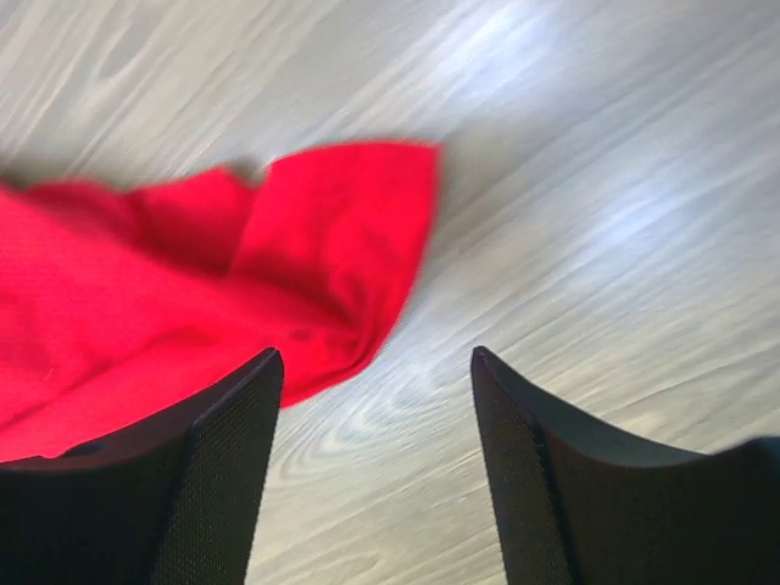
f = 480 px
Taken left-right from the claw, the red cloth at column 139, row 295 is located 11.0 cm to the left.
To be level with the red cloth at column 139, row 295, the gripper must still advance 6.0 cm.
